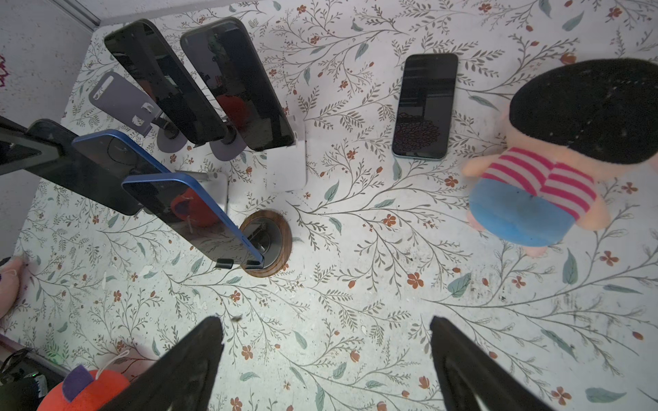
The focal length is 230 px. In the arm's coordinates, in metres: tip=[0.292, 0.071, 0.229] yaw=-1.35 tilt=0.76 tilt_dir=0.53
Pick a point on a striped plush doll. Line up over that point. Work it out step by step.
Striped plush doll: at (581, 117)
Going straight down, the gripper lands at: (372, 282)
Gap right in the image ~ 0.190 m
Gap up in the image ~ 0.134 m
Image right, in the arm's axes = (cos(yaw), sin(yaw)) = (cos(-1.35), sin(-1.35)) = (0.219, -0.976)
Image up, in the arm's axes = (-sin(yaw), cos(yaw)) = (0.976, 0.219)
Move = gap right * image right + gap up * image up = 0.190 * (0.219, -0.976) + 0.134 * (0.976, 0.219) = (0.172, -0.156) m
Goal = tip + move = (0.292, 0.071) + (0.172, -0.156) = (0.464, -0.085) m
Distance to move = sqrt(0.172**2 + (-0.156)**2) = 0.232 m
Lined up before moving (within 0.02 m)? 0.232 >= 0.02, so no
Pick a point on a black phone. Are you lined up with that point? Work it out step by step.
Black phone: at (138, 46)
Going straight down, the gripper lands at: (372, 282)
Gap right in the image ~ -0.234 m
Gap up in the image ~ 0.249 m
Image right, in the arm's axes = (cos(yaw), sin(yaw)) = (cos(-1.35), sin(-1.35)) = (0.219, -0.976)
Image up, in the arm's axes = (-sin(yaw), cos(yaw)) = (0.976, 0.219)
Move = gap right * image right + gap up * image up = -0.234 * (0.219, -0.976) + 0.249 * (0.976, 0.219) = (0.192, 0.283) m
Goal = tip + move = (0.292, 0.071) + (0.192, 0.283) = (0.484, 0.354) m
Distance to move = sqrt(0.192**2 + 0.283**2) = 0.342 m
Lined up (within 0.02 m)? 0.342 >= 0.02, so no
